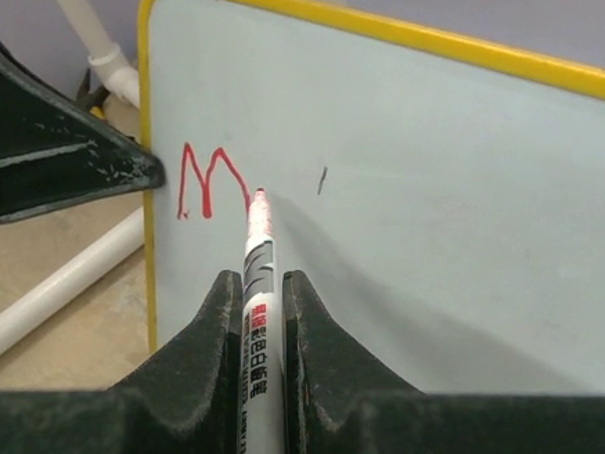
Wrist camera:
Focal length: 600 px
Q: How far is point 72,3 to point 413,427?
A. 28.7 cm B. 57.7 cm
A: B
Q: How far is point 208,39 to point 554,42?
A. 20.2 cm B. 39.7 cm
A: B
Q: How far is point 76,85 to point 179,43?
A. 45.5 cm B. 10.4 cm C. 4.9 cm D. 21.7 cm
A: A
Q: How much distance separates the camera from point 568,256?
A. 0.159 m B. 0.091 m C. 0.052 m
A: A
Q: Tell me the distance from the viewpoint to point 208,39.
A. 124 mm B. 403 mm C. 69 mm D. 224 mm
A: D
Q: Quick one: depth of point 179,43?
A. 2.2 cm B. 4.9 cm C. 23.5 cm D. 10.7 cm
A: C
